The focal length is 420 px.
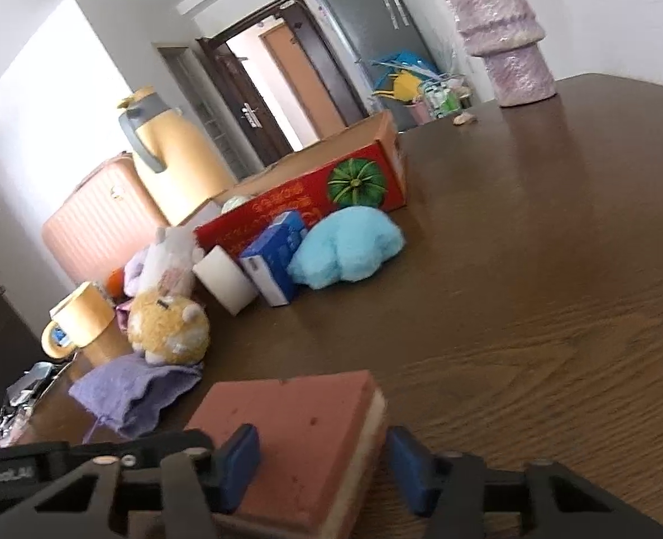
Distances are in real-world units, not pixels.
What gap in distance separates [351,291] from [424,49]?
121.33 inches

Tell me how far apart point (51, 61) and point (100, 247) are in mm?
2974

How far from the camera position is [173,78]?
3.339 metres

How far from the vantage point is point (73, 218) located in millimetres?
750

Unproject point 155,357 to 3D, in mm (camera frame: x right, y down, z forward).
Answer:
(-139, 66, 302)

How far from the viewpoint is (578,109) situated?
17.73 inches

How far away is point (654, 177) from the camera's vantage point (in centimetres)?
24.0

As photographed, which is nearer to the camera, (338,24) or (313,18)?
(338,24)

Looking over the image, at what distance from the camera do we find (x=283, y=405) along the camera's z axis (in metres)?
0.175

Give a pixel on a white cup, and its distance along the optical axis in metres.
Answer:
(228, 280), 0.344 metres

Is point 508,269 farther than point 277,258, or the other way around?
point 277,258

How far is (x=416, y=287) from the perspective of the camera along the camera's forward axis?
0.269 m

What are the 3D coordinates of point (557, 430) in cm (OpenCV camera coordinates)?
(8.7, 5.8, 13.4)

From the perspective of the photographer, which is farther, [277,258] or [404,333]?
[277,258]

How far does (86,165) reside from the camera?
291.4 centimetres

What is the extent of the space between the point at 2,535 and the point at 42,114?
12.505 ft

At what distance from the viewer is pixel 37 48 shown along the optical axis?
2.421m

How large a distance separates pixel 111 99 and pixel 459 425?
131.20 inches
